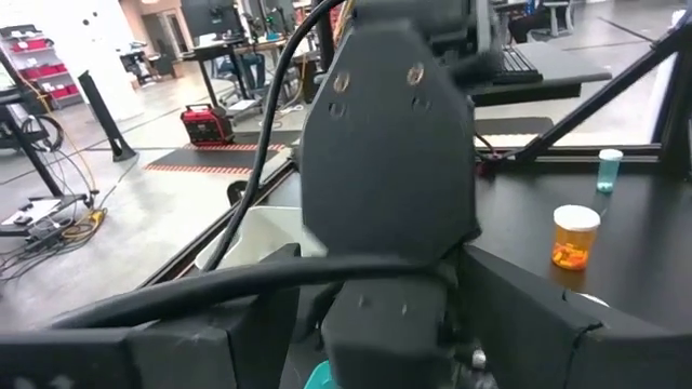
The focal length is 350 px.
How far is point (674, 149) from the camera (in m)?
0.56
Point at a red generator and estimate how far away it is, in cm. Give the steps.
Pixel: (208, 123)
Endpoints: (184, 124), (231, 124)
Size in the image = 231 − 184 = 47 px
True size ≈ 49.8 cm
Depth = focal length × true size ÷ size in the image = 350 × 49.8 ÷ 47 = 370.9 cm
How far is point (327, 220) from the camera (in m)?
0.12
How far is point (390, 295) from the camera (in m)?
0.12
